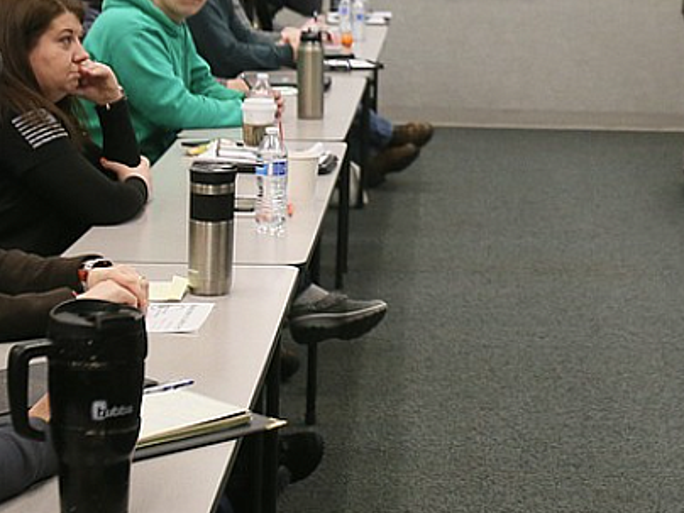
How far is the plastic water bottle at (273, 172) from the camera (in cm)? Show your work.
Edge pixels: (272, 124), (271, 235)
Physical span ≈ 23.1 cm
Span in the image = √((272 − 271)² + (235 − 124)²) = 111 px
Focal length ≈ 1600 px
Distance = focal length × physical span / span in the image = 1600 × 23.1 / 111 = 333.0 cm
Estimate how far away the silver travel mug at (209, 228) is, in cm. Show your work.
Edge pixels: (212, 158), (210, 297)
Physical span ≈ 23.6 cm
Span in the image = √((212 − 210)² + (297 − 158)²) = 139 px
Distance = focal length × physical span / span in the image = 1600 × 23.6 / 139 = 271.7 cm
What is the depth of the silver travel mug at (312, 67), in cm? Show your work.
Edge pixels: (309, 26), (312, 120)
Physical span ≈ 30.1 cm
Span in the image = √((312 − 309)² + (120 − 26)²) = 94 px
Distance = focal length × physical span / span in the image = 1600 × 30.1 / 94 = 512.3 cm
